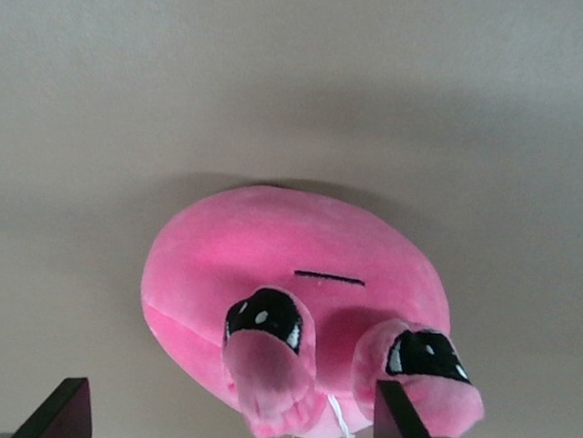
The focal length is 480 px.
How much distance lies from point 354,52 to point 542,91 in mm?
136

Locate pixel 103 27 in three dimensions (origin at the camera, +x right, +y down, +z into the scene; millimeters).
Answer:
(-121, -123, 303)

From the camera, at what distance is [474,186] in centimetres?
36.3

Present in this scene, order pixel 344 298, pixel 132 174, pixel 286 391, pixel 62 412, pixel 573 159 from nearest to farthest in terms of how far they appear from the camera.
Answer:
1. pixel 62 412
2. pixel 286 391
3. pixel 344 298
4. pixel 132 174
5. pixel 573 159

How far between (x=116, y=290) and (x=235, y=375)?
0.20 m

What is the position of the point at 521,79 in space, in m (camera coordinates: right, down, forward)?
(0.158, -0.096, 0.340)

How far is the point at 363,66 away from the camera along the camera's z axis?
32.7cm

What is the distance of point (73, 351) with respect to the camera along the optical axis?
14.81 inches

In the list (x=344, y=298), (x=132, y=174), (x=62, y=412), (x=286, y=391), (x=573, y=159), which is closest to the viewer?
(x=62, y=412)

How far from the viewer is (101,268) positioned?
1.166 ft

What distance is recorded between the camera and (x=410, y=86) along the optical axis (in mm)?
335

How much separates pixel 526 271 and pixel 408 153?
0.14m

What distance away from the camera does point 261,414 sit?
0.620 feet

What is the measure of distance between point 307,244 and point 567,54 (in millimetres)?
235

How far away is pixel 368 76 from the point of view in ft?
1.08

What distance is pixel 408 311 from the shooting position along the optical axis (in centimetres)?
24.0

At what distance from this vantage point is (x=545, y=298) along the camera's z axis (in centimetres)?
40.0

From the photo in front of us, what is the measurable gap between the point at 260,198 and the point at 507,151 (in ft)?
0.63

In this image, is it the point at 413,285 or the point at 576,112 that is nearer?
the point at 413,285

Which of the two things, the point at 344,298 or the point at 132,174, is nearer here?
the point at 344,298

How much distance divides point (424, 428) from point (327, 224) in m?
0.15

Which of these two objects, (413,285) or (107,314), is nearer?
(413,285)

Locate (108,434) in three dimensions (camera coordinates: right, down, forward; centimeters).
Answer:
(-15.9, 18.8, 40.6)
